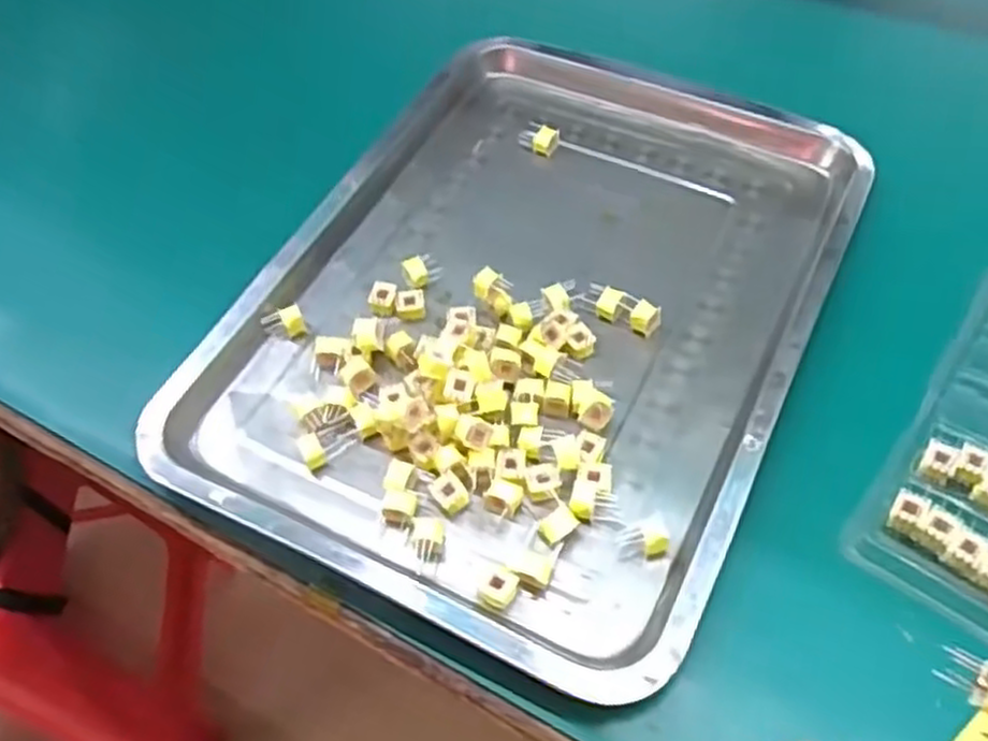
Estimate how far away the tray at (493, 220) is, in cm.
46.6
